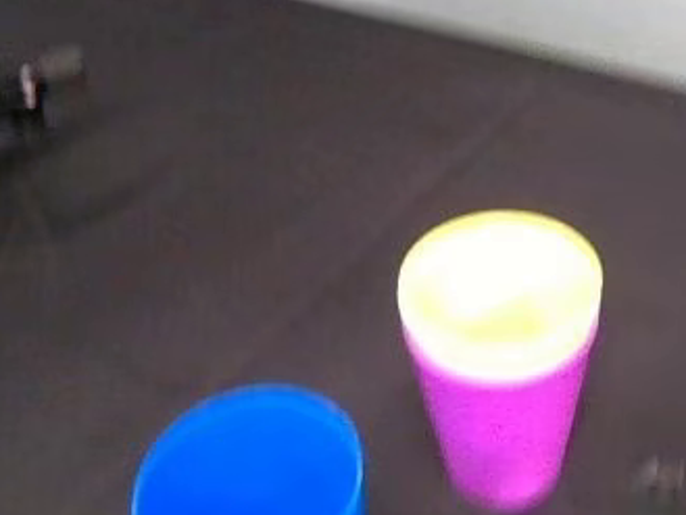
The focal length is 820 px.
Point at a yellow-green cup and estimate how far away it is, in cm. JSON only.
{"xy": [501, 278], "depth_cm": 26.4}
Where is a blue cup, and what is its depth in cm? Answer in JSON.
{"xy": [253, 507], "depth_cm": 27.3}
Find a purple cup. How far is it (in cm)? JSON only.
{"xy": [501, 422], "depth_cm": 26.0}
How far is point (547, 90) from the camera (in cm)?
52.2
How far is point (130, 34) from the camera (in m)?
0.63
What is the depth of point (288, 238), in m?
0.43
